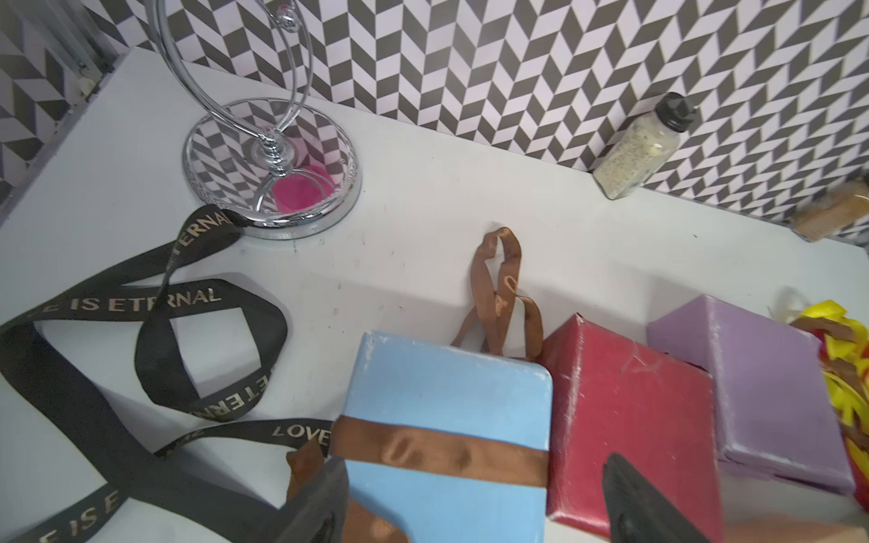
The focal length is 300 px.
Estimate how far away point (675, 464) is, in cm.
22.5
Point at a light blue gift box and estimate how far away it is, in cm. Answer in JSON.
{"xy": [417, 383], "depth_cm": 19.6}
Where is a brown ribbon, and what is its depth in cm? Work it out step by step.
Location: (408, 447)
Opposite edges: (332, 435), (547, 470)
Apparent size = √((547 - 332)² + (470 - 435)²) = 218 px
Real size ≈ 13.8 cm
Depth = focal length · real size / apparent size = 300 · 13.8 / 218 = 19.0 cm
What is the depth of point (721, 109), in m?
0.381
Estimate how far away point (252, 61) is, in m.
0.345
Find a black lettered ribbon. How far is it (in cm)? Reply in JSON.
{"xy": [140, 476], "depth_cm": 20.0}
